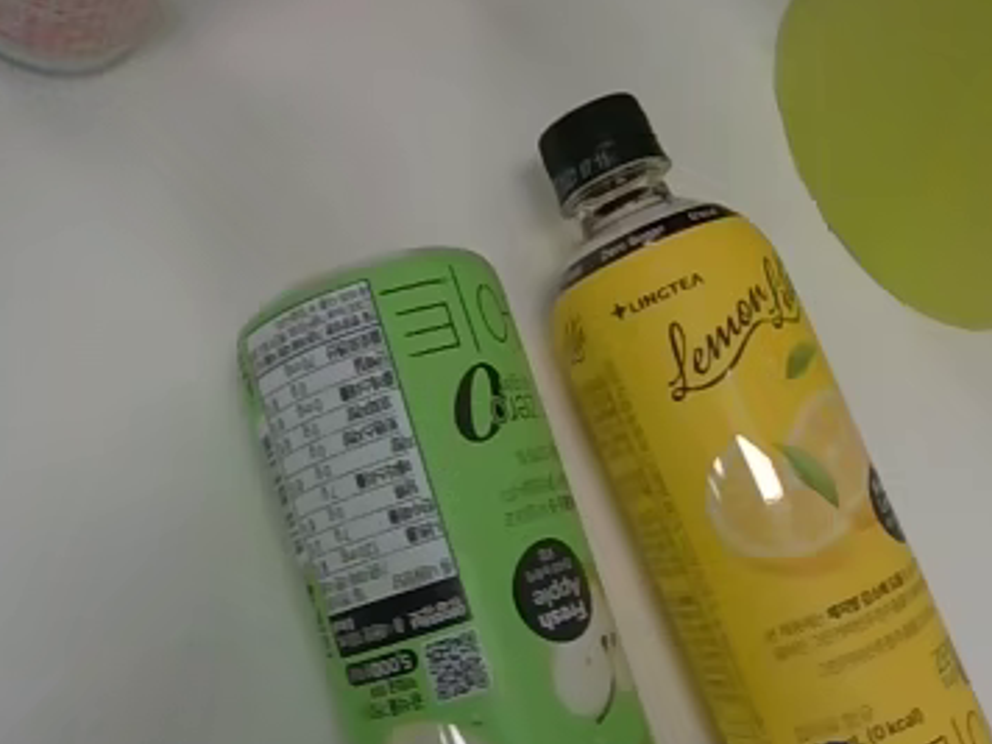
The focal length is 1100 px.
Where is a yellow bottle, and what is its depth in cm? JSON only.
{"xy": [764, 525], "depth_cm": 26.5}
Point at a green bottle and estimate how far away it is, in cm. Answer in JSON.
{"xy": [455, 650], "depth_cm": 21.7}
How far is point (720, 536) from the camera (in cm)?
26.9
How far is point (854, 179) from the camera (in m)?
0.369
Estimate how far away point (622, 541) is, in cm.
31.3
